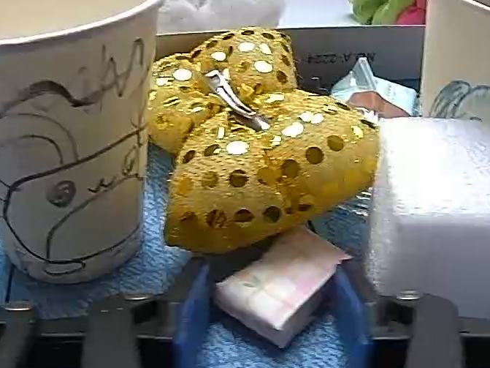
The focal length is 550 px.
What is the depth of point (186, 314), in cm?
10.5
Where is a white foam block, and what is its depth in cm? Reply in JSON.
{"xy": [477, 205], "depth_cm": 13.2}
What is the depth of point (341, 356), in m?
0.154
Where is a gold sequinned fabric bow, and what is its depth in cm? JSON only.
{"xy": [258, 161], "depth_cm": 17.0}
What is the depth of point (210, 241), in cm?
16.8
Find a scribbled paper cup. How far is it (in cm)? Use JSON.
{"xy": [46, 118], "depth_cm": 12.9}
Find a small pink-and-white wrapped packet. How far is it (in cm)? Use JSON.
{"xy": [280, 289], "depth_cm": 15.8}
